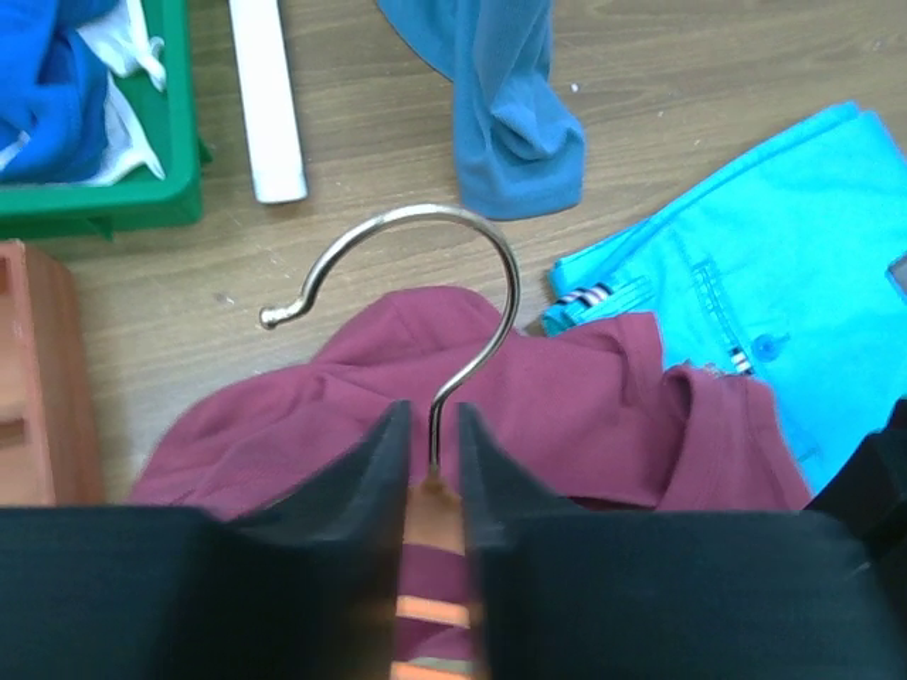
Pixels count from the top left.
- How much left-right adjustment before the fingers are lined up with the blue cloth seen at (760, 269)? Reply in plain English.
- For the blue cloth seen at (760, 269): 198 mm to the right.
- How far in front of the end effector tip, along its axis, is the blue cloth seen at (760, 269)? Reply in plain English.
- Estimated 179 mm.
